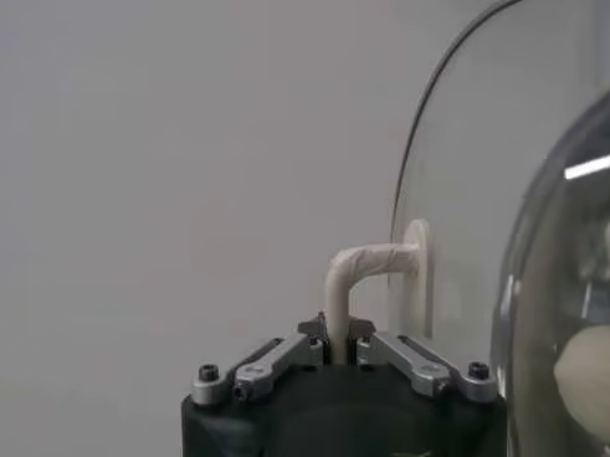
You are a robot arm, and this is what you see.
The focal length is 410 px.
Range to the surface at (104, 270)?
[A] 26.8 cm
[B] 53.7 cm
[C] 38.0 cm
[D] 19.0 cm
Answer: B
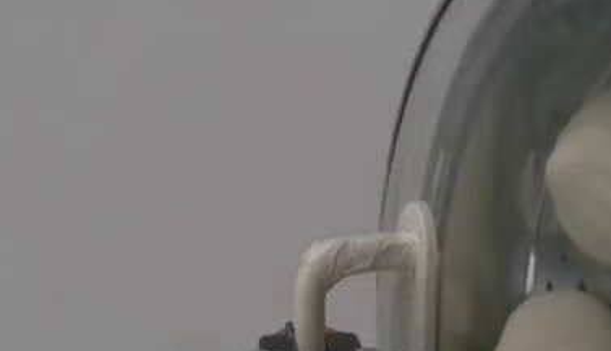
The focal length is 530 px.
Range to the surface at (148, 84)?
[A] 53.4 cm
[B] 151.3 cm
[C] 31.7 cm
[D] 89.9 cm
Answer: A
